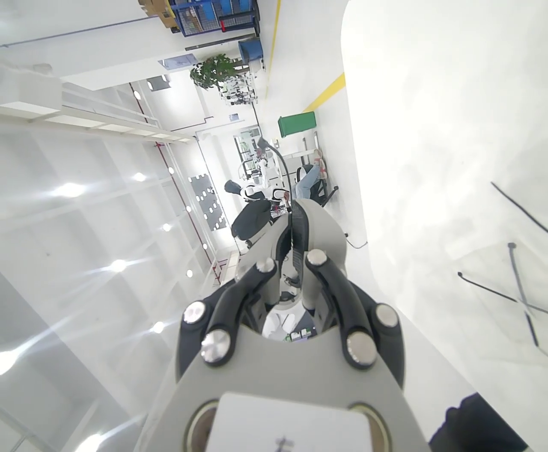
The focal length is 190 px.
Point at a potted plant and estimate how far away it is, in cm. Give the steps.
Position in the image: (217, 68)
Edge pixels: (194, 83), (234, 60)
Apparent size = √((234 - 194)² + (83 - 60)²) = 46 px
Physical size ≈ 111.9 cm
Distance from the camera = focal length × physical size / apparent size = 190 × 111.9 / 46 = 462.2 cm
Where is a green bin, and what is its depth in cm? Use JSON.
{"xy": [305, 121], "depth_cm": 244.0}
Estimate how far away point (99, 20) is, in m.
3.50
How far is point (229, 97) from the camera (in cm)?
581.8
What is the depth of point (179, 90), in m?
5.98
